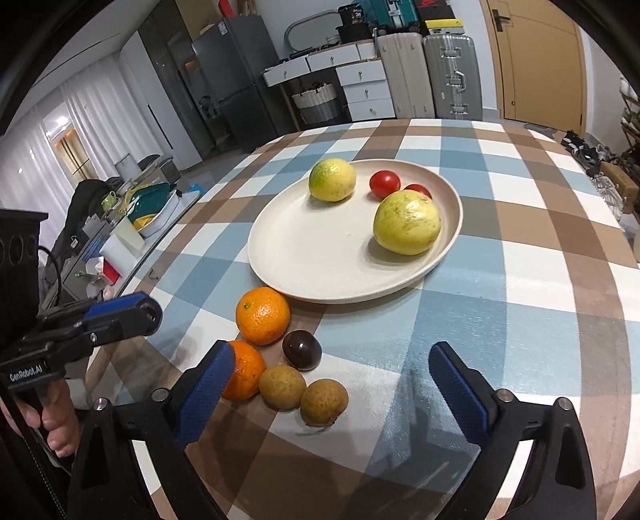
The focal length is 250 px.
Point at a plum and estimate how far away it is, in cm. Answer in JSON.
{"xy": [303, 351], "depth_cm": 14.3}
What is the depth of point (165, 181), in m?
1.119
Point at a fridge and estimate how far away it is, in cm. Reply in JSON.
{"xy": [263, 120], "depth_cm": 183.0}
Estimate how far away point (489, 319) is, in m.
0.139
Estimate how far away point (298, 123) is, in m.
1.891
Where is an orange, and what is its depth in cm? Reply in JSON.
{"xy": [263, 313], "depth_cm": 15.6}
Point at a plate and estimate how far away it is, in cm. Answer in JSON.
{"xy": [314, 250], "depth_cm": 22.5}
